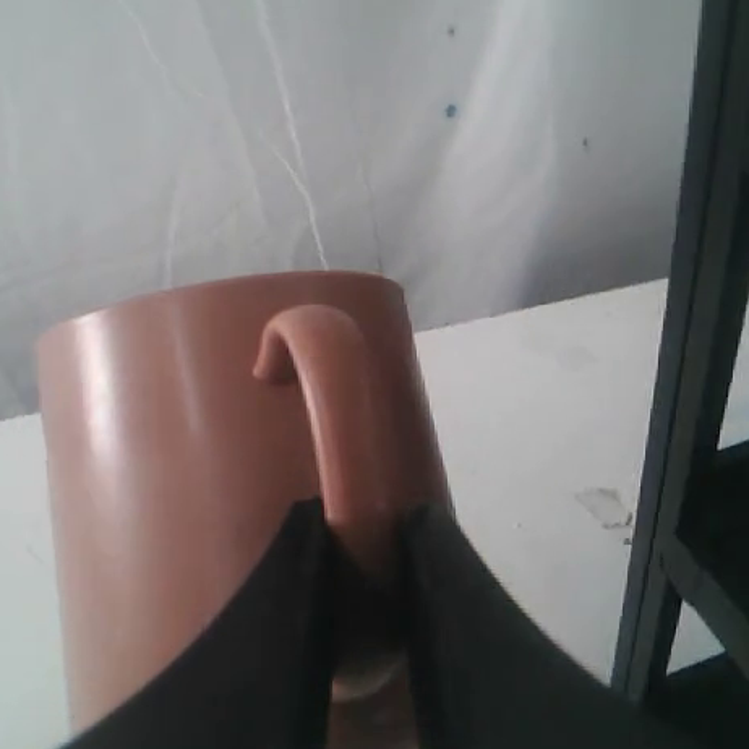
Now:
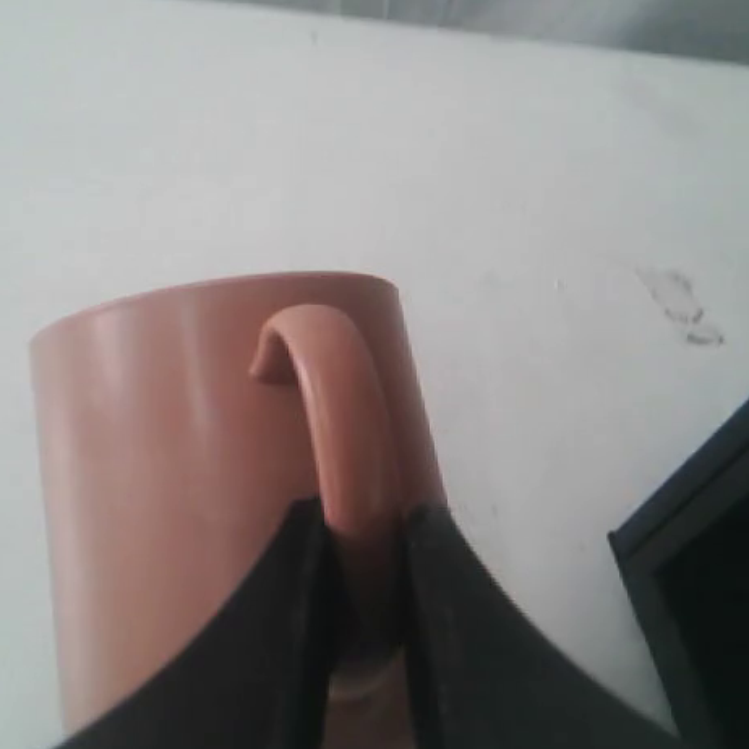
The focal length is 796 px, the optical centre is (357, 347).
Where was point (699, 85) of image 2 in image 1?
[582, 325]
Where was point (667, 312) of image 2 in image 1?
[603, 523]
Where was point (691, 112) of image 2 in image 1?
[581, 350]
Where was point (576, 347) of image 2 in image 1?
[542, 575]
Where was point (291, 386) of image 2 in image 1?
moved
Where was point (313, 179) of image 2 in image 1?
hidden
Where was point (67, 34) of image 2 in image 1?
hidden
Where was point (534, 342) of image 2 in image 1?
[509, 582]
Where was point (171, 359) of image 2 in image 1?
moved
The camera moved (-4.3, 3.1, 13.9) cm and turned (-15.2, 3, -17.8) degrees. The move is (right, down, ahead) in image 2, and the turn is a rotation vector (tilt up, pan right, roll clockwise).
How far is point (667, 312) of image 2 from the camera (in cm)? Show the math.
Same point in image 1: (603, 523)
Lens distortion: small
Corrected for the turn = (603, 523) rotated by (15.2, -3, 17.8) degrees = (521, 368)
Parallax in x = 521 - 667 = -146 px
Pixels from centre = 521 - 357 = 164 px
Depth = (focal length * move right - pixels from centre * move ahead) / parallax = (796 * (-4.3) - 164 * 13.9) / (-146) = (-3422.8 - 2279.6) / (-146) = -5702.4 / (-146) = 39.1 cm
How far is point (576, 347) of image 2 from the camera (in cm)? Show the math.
Same point in image 1: (542, 575)
Lens distortion: small
Corrected for the turn = (542, 575) rotated by (15.2, -3, 17.8) degrees = (449, 396)
Parallax in x = 449 - 576 = -127 px
Pixels from centre = 449 - 357 = 92 px
Depth = (focal length * move right - pixels from centre * move ahead) / parallax = (796 * (-4.3) - 92 * 13.9) / (-127) = (-3422.8 - 1278.8) / (-127) = -4701.6 / (-127) = 37.0 cm
